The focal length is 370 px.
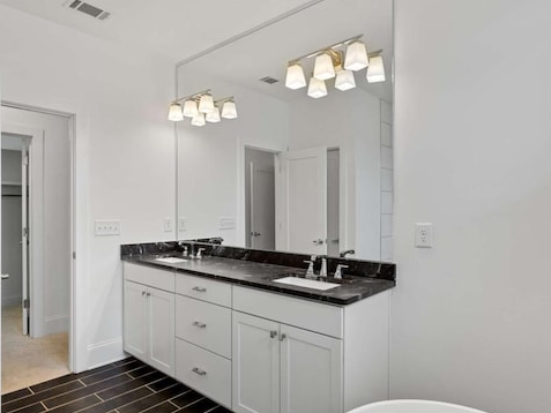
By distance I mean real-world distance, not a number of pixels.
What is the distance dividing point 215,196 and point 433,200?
1865mm

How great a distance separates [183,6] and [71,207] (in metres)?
1.71

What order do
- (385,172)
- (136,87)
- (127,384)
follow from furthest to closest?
(136,87) → (127,384) → (385,172)

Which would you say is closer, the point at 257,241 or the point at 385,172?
the point at 385,172

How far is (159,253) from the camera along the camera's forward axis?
3305mm

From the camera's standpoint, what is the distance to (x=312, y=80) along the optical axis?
2.40 meters

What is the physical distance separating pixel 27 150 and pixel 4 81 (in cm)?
134

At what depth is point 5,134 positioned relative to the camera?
3.39m

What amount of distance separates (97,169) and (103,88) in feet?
2.19

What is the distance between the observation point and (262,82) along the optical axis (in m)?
2.88

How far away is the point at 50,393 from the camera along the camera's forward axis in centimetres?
244

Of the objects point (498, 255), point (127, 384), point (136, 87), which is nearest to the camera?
point (498, 255)

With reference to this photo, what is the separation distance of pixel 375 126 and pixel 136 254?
2.22m

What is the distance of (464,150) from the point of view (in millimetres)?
1866

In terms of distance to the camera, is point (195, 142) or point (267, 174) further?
point (195, 142)

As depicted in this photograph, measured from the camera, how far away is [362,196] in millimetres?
2272

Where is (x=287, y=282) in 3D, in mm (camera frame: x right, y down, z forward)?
(65, 439, 2128)

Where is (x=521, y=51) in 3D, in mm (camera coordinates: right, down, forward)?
(1115, -705, 1723)

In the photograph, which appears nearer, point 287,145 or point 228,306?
point 228,306

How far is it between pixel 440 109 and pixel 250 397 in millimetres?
1871

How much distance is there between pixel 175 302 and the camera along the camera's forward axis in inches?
100

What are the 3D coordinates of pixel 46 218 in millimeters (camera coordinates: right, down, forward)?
(-2314, 123, 3623)

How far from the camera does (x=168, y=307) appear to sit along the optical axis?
2602 mm
